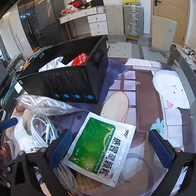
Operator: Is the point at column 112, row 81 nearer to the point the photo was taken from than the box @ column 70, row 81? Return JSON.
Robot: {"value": false}
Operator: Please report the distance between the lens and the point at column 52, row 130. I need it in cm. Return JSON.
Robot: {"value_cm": 12.5}
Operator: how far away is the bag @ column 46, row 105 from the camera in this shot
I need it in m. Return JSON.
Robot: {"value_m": 0.116}
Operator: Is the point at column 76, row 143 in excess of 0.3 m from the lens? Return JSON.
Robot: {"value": false}
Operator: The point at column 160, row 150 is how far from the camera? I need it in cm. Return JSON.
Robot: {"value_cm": 6.5}
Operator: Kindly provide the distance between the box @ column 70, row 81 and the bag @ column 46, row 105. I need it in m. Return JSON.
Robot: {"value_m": 0.049}
